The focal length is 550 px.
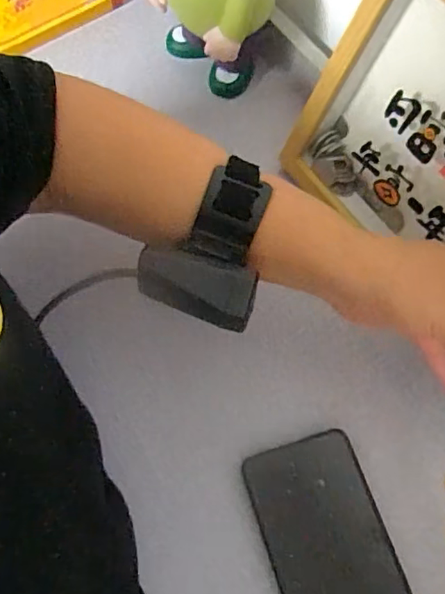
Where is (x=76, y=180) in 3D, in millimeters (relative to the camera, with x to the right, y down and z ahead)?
(-92, -73, 334)

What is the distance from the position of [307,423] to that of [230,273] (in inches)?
5.81

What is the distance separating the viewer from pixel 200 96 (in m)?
0.512

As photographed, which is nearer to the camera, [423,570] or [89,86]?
[89,86]

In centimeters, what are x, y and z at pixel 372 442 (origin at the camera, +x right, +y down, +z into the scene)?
(10.5, 10.2, 40.1)

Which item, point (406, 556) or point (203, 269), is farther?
point (406, 556)

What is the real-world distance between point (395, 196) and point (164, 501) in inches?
10.59

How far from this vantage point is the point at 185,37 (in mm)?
509

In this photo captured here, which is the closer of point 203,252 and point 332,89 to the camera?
point 203,252

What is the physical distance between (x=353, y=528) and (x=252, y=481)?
0.070 metres

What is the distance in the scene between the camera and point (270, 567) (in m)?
0.373

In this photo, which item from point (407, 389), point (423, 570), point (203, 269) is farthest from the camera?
point (407, 389)

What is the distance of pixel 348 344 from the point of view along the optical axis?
1.398ft

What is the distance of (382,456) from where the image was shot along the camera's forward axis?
0.398m

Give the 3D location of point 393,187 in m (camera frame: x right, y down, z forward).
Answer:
(0.121, -0.078, 0.394)

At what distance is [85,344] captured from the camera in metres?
0.407

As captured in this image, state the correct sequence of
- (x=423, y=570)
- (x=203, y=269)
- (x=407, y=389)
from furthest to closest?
1. (x=407, y=389)
2. (x=423, y=570)
3. (x=203, y=269)

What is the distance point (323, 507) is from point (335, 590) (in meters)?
0.049

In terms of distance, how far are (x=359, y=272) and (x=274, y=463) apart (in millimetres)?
154

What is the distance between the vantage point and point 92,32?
0.542m

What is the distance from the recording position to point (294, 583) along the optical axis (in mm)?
367

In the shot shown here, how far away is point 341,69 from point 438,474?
29.3cm

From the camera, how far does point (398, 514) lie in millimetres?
384
